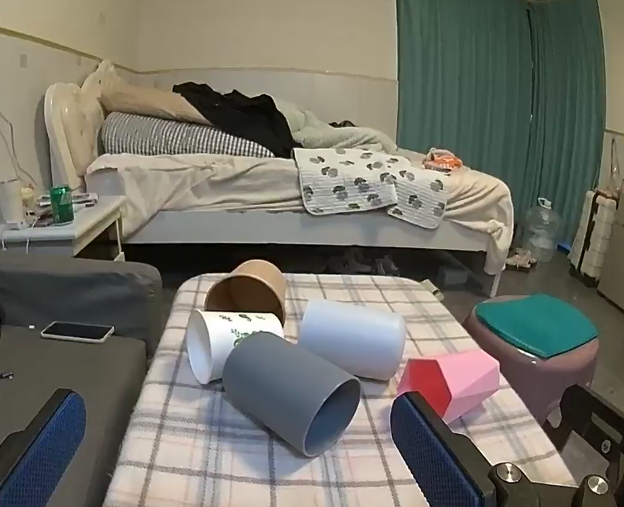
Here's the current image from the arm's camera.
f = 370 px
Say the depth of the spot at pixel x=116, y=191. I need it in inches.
Roughly 53.7 inches.
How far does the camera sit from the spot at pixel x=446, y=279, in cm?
It's 192.3 centimeters away.
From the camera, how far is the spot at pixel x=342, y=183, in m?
The camera is 1.517 meters from the spot at pixel x=342, y=183.
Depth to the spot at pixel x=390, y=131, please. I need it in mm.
Estimated at 3013 millimeters.
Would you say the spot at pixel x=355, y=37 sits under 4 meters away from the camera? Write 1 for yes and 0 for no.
1
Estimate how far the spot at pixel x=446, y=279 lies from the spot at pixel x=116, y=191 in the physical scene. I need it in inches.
Looks like 65.3 inches.
